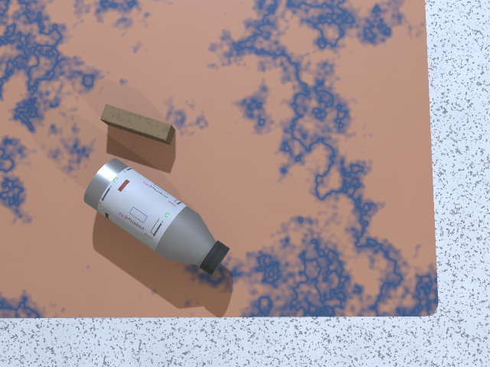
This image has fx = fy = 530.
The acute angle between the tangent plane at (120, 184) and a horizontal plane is 20°.
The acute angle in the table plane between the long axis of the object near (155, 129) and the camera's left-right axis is 18°.
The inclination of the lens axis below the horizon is 84°.
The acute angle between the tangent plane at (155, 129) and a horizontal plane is 0°.
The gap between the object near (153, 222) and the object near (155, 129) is 1.2 inches.
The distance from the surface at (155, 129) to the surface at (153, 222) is 3.5 inches.
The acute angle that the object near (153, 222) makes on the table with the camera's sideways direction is 34°.
